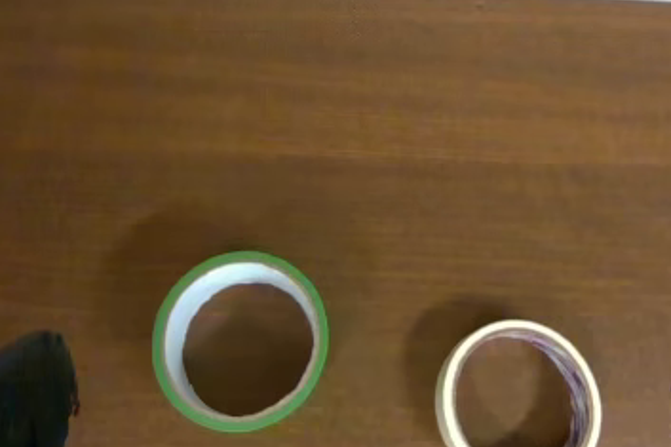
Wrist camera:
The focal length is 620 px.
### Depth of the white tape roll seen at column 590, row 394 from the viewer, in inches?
Its depth is about 14in.

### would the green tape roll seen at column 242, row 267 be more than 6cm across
Yep

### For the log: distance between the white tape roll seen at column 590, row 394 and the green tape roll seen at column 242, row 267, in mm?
Around 208mm, point to point.

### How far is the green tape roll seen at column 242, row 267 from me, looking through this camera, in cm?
33cm.

